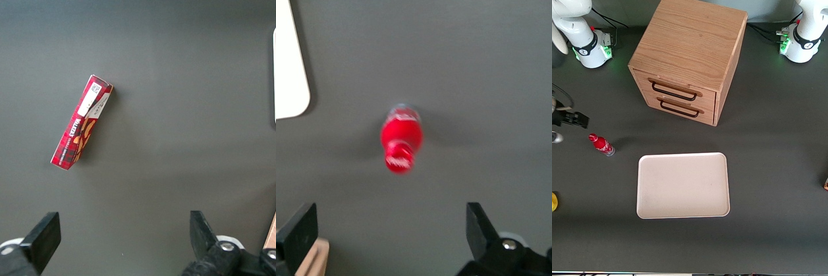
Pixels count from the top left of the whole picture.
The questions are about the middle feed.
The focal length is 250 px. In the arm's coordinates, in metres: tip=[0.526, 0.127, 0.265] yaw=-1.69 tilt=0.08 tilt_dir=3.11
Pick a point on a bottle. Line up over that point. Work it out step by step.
Bottle: pixel (402, 137)
Where the gripper would land: (394, 155)
Error right in the image ≈ 0.008 m
Error up in the image ≈ 0.011 m
Image right, in the arm's axes = (cos(yaw), sin(yaw)) = (cos(-1.69), sin(-1.69)) = (-0.119, -0.993)
Image up, in the arm's axes = (-sin(yaw), cos(yaw)) = (0.993, -0.119)
Move = error right × image right + error up × image up = 0.008 × (-0.119, -0.993) + 0.011 × (0.993, -0.119) = (0.010, -0.009) m
Target = tip + move = (0.526, 0.127) + (0.010, -0.009) = (0.536, 0.118) m
Distance to move = √(0.010² + (-0.009)²) = 0.013 m
Already lined up (within 0.02 m)? 0.013 < 0.02, so yes
